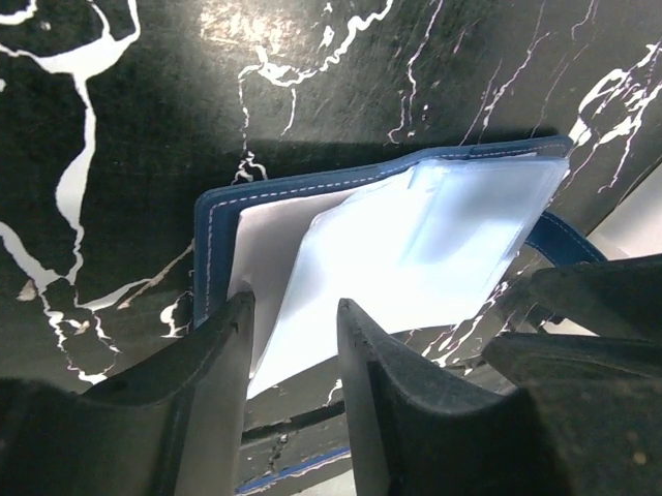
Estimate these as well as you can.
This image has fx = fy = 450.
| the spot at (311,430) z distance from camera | 12 in. |
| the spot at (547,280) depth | 8 in. |
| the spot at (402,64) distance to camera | 5 in. |
